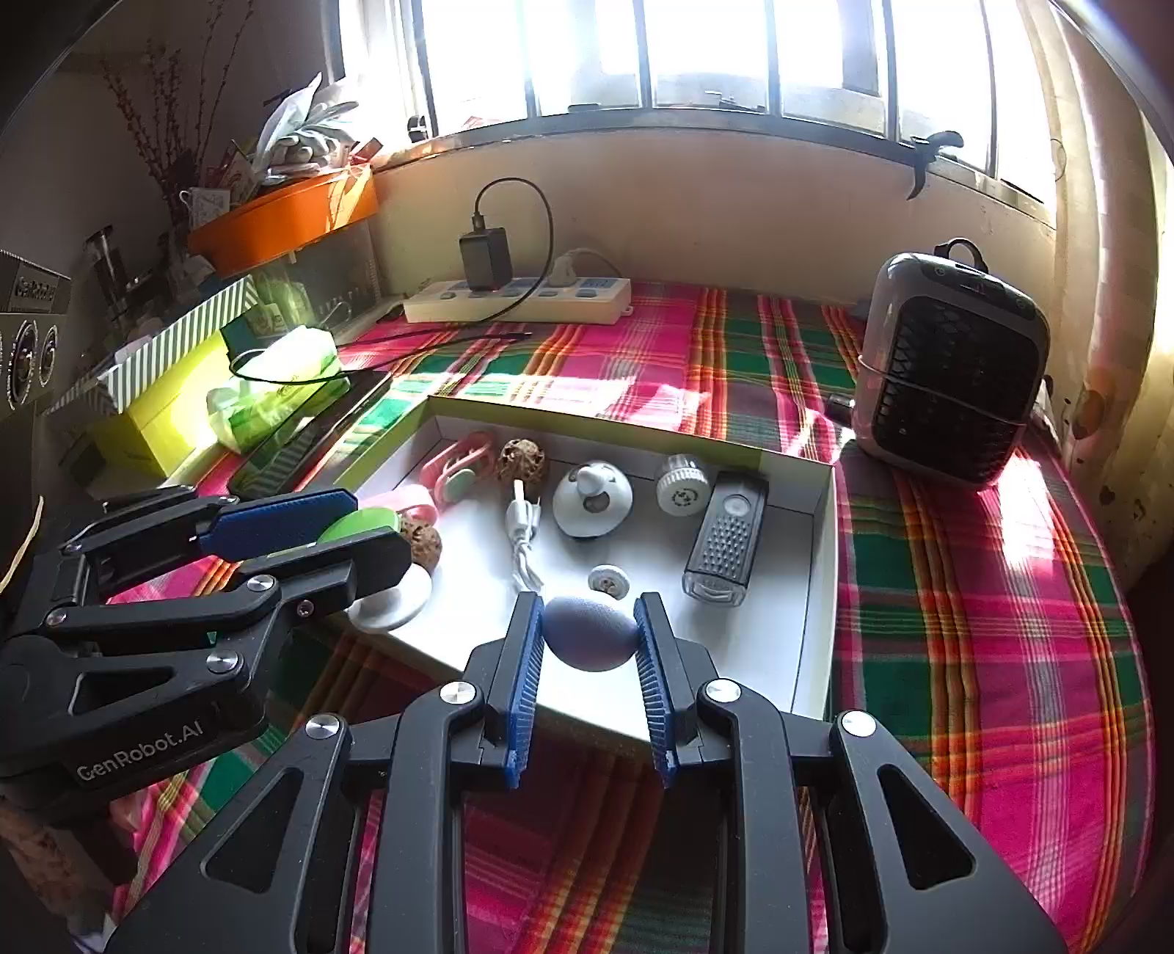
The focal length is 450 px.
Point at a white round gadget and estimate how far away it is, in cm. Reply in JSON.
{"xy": [682, 488], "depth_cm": 20.8}
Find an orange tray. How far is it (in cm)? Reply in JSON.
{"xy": [271, 227], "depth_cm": 34.2}
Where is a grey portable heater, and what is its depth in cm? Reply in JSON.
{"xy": [955, 346], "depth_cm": 16.7}
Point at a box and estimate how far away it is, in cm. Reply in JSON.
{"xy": [772, 643], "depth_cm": 16.8}
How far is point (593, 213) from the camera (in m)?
0.454
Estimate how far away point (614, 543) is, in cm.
21.5
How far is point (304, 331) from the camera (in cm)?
35.2
